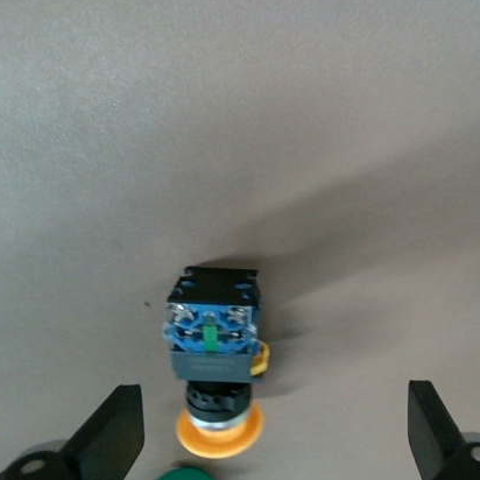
What's the along-axis gap between the gripper tips and the yellow-orange button @ <214, 358>? Use m.
0.019 metres.
Could you tell me how far to the left or right the yellow-orange button @ <214, 358> is from the fingers?
A) left 0.027 metres
B) right 0.027 metres
A
